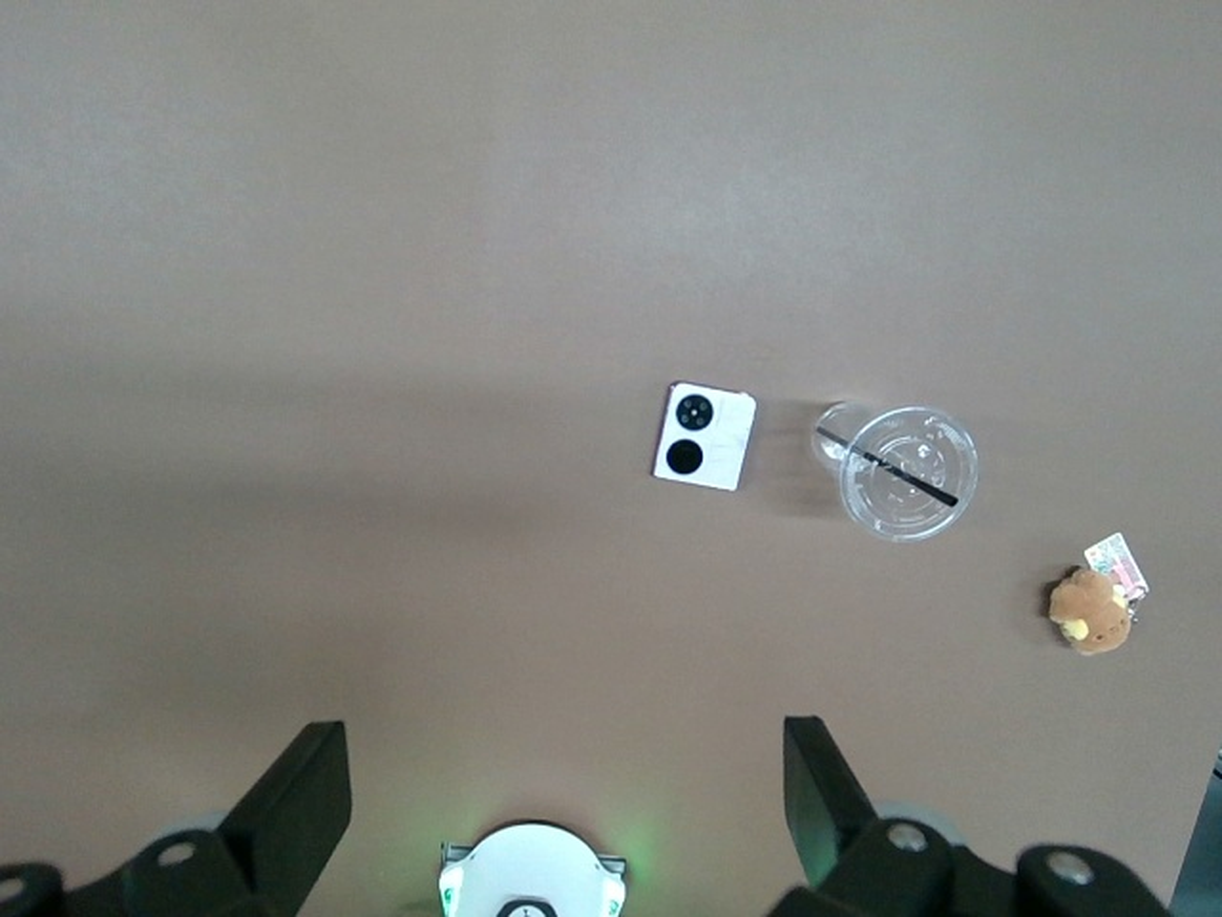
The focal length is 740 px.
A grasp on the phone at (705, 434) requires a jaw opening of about 7.7 centimeters.
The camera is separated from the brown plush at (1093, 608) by 66.7 centimeters.
